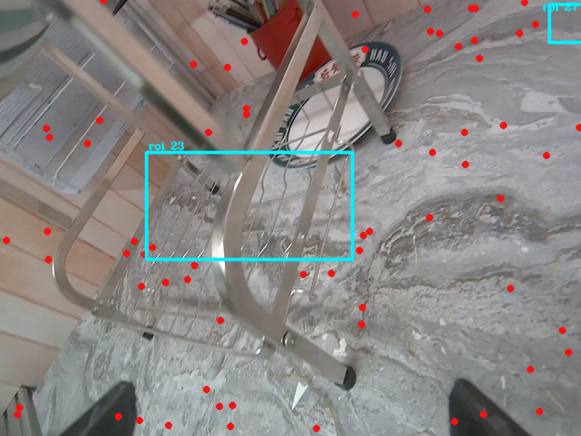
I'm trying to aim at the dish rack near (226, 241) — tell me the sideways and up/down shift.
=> 1.3 in left; 0.0 in up
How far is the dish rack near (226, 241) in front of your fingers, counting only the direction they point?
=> 3.3 in
